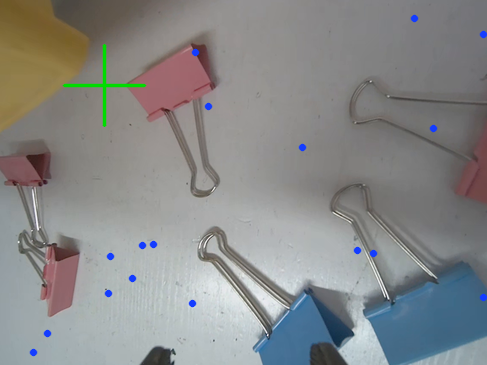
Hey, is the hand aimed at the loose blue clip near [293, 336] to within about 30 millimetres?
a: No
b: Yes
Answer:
a
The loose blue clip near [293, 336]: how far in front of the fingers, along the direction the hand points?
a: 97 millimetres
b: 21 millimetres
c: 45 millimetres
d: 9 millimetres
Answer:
c
